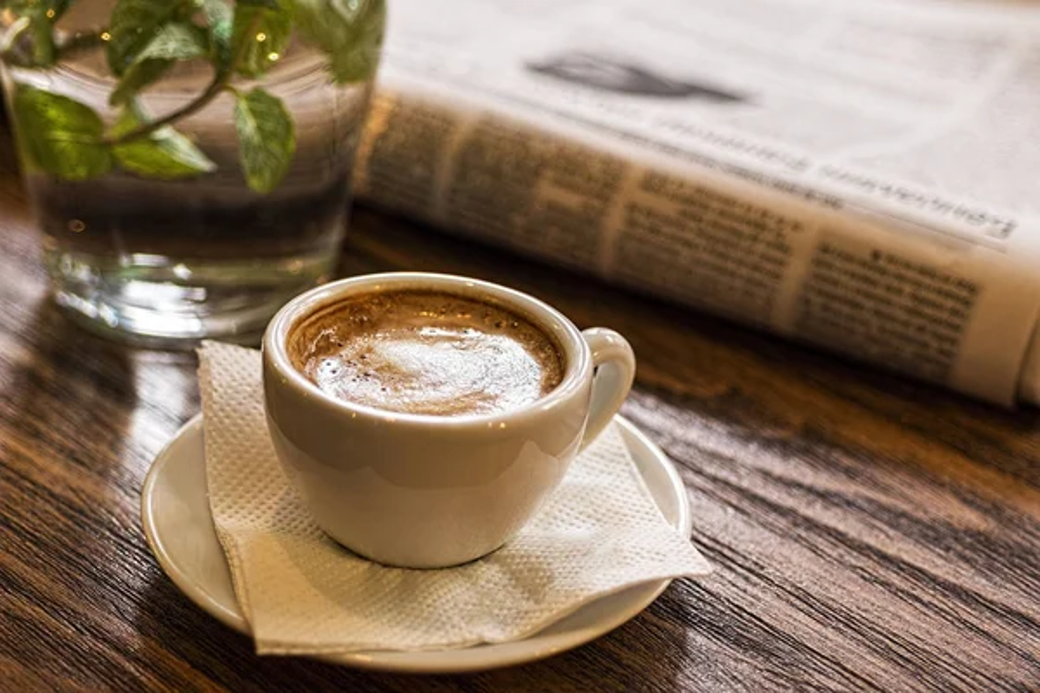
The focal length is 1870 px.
the cup rim located at (429, 283) maximum length:
7.2 centimeters
the white saucer maximum length:
11.2 centimeters
the white ceramic cup located at (427, 453) width:
7.1 centimeters
the white ceramic cup located at (427, 453) depth (from camera):
38.0 centimeters
